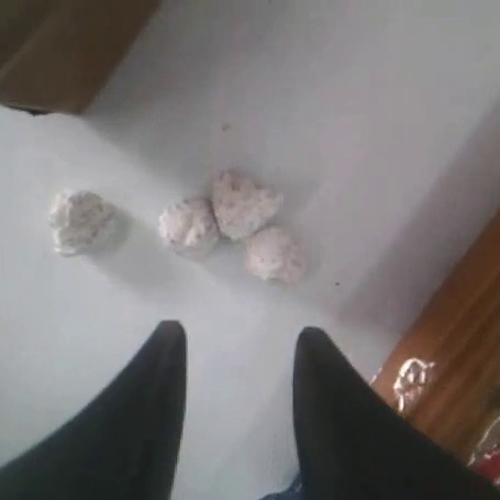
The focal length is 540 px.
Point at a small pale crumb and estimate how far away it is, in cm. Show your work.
Pixel: (188, 231)
Endpoints: (178, 202), (198, 257)
Size in the image = √((198 − 178)² + (257 − 202)²) = 59 px
Actual size ≈ 1.7 cm
Depth = focal length × actual size ÷ size in the image = 540 × 1.7 ÷ 59 = 15.6 cm
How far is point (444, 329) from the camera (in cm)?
15.0
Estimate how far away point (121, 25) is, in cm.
14.4
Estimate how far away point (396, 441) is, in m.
0.077
